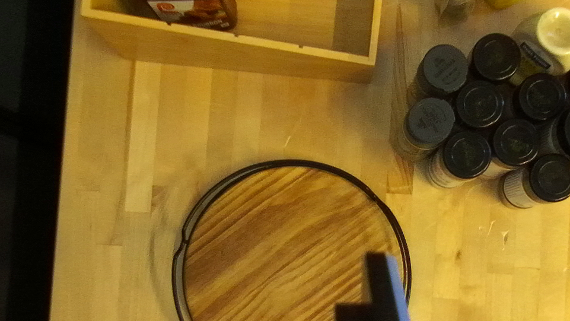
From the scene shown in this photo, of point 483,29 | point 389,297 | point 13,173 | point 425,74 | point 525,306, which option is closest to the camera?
point 389,297

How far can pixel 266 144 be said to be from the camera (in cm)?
68.4

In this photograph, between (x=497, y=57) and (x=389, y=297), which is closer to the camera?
(x=389, y=297)

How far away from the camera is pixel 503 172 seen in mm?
619

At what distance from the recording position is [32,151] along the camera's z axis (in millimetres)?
910

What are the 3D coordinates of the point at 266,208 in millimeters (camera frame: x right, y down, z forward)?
(-19, 51, 649)

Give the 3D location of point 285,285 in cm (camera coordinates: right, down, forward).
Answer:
(0.0, 12.9, 63.6)

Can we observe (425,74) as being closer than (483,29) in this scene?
Yes

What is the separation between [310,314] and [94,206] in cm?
26.4

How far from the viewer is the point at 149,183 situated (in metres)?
0.686

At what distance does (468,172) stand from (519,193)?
80mm

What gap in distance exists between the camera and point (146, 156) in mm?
691

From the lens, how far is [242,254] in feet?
2.112

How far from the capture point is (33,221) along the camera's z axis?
2.942 ft

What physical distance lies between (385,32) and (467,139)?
0.186 meters

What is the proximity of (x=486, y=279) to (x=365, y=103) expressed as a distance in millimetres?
230

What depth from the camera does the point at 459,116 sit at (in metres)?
0.567

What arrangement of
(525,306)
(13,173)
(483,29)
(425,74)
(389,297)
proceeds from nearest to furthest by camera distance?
(389,297)
(425,74)
(525,306)
(483,29)
(13,173)

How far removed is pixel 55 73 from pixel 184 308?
0.467m

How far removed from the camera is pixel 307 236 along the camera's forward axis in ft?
2.107

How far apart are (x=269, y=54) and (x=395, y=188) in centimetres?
19.2

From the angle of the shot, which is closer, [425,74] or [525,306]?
[425,74]

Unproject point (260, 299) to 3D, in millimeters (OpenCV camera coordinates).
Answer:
(-25, 145, 636)
